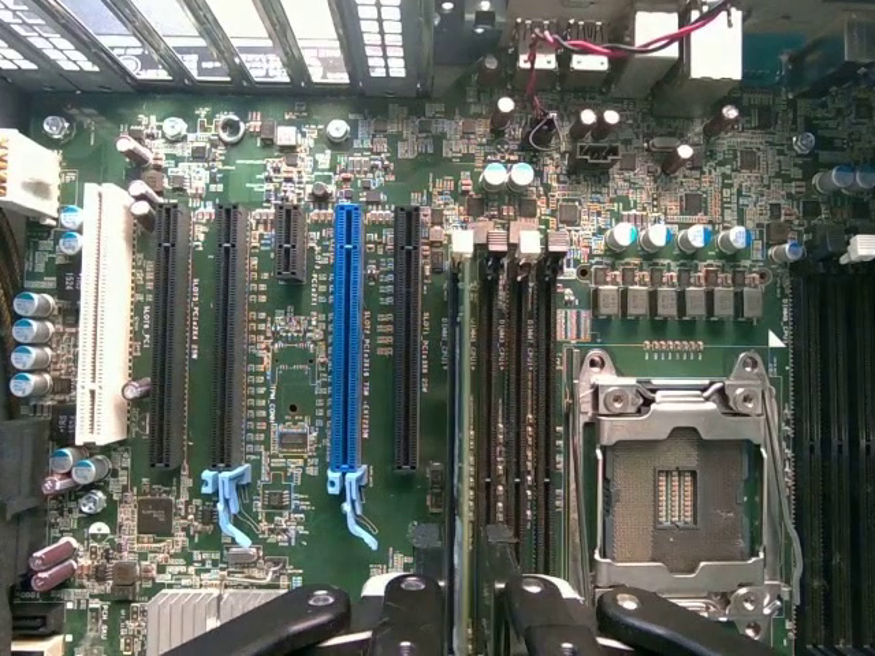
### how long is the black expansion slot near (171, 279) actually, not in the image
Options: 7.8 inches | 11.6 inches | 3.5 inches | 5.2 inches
3.5 inches

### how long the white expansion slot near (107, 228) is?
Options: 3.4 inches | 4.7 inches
3.4 inches

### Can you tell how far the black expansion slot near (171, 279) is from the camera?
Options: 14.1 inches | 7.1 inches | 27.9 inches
7.1 inches

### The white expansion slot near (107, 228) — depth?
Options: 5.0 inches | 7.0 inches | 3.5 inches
7.0 inches

